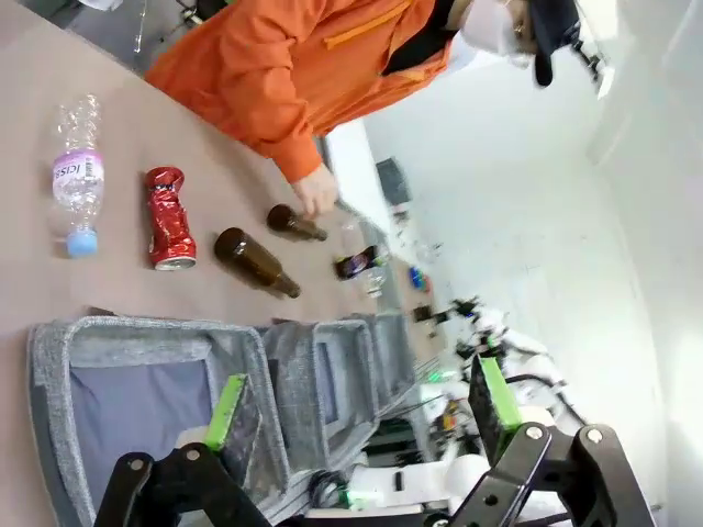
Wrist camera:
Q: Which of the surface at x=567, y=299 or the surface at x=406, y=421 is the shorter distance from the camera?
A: the surface at x=406, y=421
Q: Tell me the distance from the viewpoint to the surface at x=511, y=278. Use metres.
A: 3.60 metres
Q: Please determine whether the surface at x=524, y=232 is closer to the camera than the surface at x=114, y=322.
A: no
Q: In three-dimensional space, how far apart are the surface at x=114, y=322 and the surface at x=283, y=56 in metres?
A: 0.45 metres
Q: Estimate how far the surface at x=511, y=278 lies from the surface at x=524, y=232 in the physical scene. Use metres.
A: 0.46 metres
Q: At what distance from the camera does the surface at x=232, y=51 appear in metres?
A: 0.53 metres
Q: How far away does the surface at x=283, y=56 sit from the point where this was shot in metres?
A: 0.53 metres
